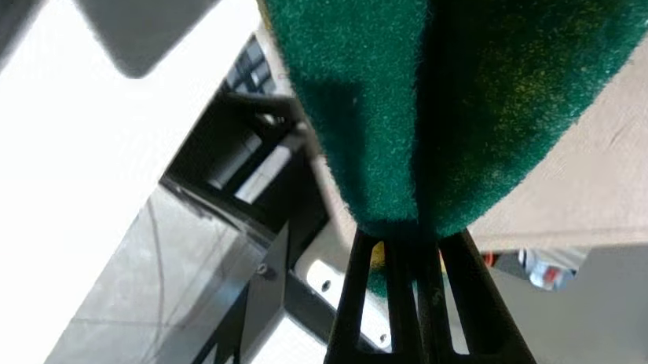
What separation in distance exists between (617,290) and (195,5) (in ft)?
0.86

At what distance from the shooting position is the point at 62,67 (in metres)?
0.24

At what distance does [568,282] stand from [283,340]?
0.654 ft

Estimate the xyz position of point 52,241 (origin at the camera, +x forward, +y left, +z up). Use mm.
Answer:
(261, 133, -30)

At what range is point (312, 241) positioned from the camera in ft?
1.34

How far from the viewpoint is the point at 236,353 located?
364 millimetres

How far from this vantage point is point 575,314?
25.9 centimetres

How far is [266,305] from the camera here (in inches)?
14.71

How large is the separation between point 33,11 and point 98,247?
0.12 meters

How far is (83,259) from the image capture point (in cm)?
27.6

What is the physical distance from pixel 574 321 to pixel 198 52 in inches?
9.51

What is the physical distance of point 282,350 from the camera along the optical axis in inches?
14.53

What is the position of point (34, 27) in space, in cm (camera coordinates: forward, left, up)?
(22.9, 12.1, 6.4)

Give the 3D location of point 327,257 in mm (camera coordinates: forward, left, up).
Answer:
(402, -4, -60)

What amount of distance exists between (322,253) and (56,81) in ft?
0.73

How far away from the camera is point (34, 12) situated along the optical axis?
9.00 inches

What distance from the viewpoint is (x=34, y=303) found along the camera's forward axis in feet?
0.87

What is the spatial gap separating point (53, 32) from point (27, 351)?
0.16 metres
